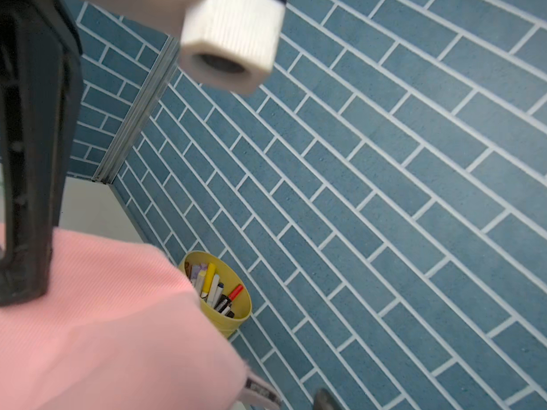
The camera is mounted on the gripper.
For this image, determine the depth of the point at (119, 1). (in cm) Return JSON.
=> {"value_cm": 9.6}
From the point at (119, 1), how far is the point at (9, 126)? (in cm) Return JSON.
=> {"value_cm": 5.1}
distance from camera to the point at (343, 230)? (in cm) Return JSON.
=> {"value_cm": 49.0}
